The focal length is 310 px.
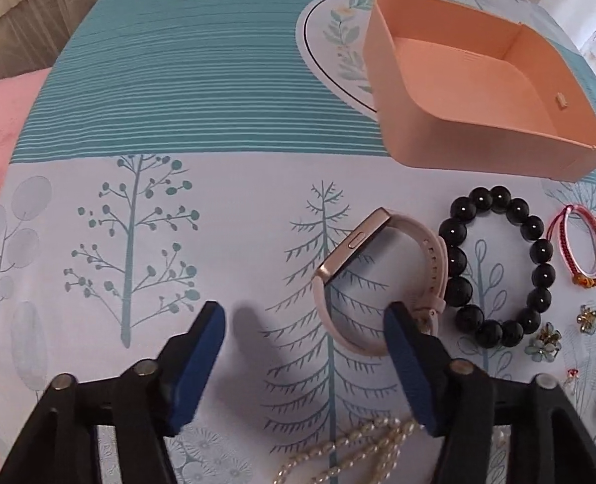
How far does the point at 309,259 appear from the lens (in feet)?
0.49

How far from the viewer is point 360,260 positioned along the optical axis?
5.88 inches

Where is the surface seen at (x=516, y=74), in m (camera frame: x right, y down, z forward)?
(0.201, -0.151, 0.201)

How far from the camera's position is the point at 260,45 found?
190 millimetres

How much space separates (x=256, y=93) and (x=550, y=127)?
0.24m

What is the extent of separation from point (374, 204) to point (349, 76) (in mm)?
95

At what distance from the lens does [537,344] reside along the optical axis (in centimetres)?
13.1

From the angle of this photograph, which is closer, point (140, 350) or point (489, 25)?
point (140, 350)

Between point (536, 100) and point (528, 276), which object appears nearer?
point (528, 276)

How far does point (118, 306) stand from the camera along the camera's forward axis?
0.14 metres

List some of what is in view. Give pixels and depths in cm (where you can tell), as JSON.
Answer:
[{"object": "black bead bracelet", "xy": [494, 267]}, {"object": "pink watch", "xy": [379, 272], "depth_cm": 14.8}]

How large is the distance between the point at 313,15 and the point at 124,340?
0.873 ft

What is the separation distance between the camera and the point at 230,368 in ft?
0.43

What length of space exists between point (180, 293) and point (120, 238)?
46 mm

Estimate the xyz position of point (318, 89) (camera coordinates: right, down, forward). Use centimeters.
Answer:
(1.3, -9.6, 17.9)

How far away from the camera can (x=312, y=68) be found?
0.18m

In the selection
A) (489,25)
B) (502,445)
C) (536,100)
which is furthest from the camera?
(536,100)

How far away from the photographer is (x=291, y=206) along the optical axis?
15.6 cm
